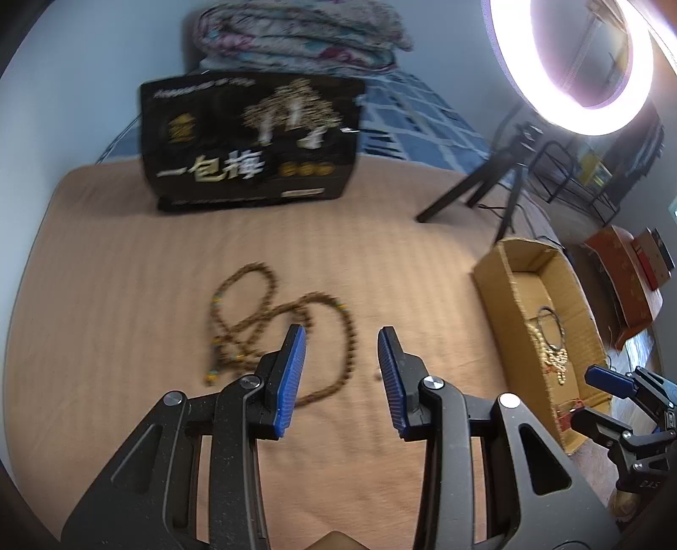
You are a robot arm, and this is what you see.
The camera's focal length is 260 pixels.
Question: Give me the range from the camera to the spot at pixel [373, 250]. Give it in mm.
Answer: 287 millimeters

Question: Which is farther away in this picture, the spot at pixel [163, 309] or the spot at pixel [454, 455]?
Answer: the spot at pixel [163, 309]

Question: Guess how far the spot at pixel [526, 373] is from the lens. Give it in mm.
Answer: 196 millimeters

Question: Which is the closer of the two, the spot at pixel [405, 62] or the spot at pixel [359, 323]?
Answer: the spot at pixel [359, 323]

